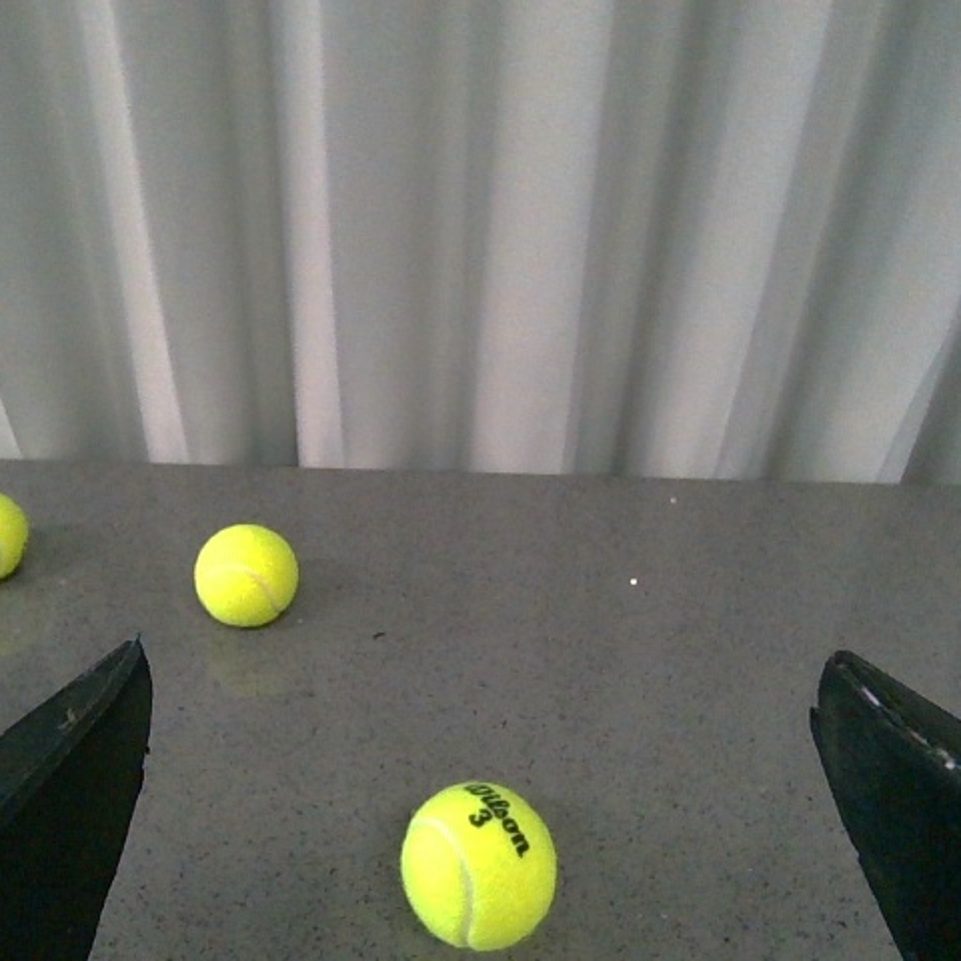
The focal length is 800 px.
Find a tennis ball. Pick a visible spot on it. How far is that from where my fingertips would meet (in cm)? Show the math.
Where the fingertips would meet: at (467, 669), depth ≈ 10.0 cm
Tennis ball: at (477, 855), depth ≈ 31.8 cm
Ahead = object depth − fingertip depth = 31.8 − 10.0 = 21.8 cm
Right of the fingertips ≈ 2.1 cm
Down from the fingertips ≈ 12.4 cm
Distance = √(ahead² + right² + down²) = √(21.8² + 2.1² + 12.4²) = 25.2 cm
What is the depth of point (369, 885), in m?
0.376
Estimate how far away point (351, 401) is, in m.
0.692
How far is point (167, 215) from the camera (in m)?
0.608
